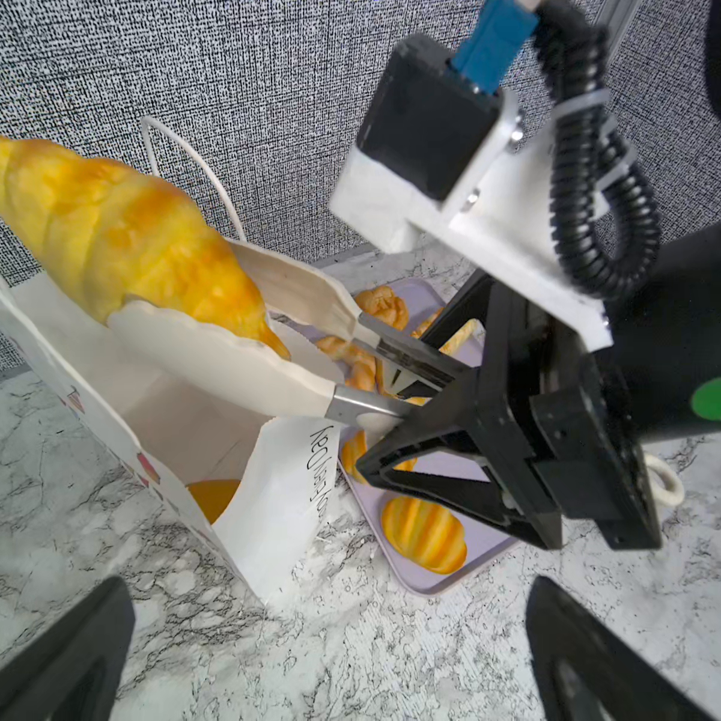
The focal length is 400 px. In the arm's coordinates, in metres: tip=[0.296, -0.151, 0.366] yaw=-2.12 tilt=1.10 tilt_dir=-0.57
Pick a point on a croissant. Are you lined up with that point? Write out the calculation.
Croissant: at (116, 238)
Where the gripper would land if lowered vertically: (305, 666)
Error right in the image: about -0.073 m
Error up in the image: about 0.106 m
Image right, in the arm's axes = (cos(yaw), sin(yaw)) = (cos(-2.12), sin(-2.12)) = (-0.522, -0.853)
Image up, in the arm's axes = (-sin(yaw), cos(yaw)) = (0.853, -0.522)
Move = error right * image right + error up * image up = -0.073 * (-0.522, -0.853) + 0.106 * (0.853, -0.522) = (0.129, 0.007) m
Target = tip + move = (0.296, -0.151) + (0.129, 0.007) = (0.425, -0.144) m
Length of the move = sqrt(0.129^2 + 0.007^2) = 0.129 m
Lined up (within 0.02 m)? 0.129 >= 0.02, so no
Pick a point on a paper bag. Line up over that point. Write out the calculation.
Paper bag: at (272, 518)
Where the gripper would land if lowered vertically: (305, 666)
Error right in the image: about -0.026 m
Error up in the image: about 0.071 m
Image right, in the arm's axes = (cos(yaw), sin(yaw)) = (cos(-2.12), sin(-2.12)) = (-0.522, -0.853)
Image up, in the arm's axes = (-sin(yaw), cos(yaw)) = (0.853, -0.522)
Move = error right * image right + error up * image up = -0.026 * (-0.522, -0.853) + 0.071 * (0.853, -0.522) = (0.074, -0.015) m
Target = tip + move = (0.296, -0.151) + (0.074, -0.015) = (0.370, -0.166) m
Length of the move = sqrt(0.074^2 + (-0.015)^2) = 0.076 m
Lined up before moving (within 0.02 m)? 0.076 >= 0.02, so no
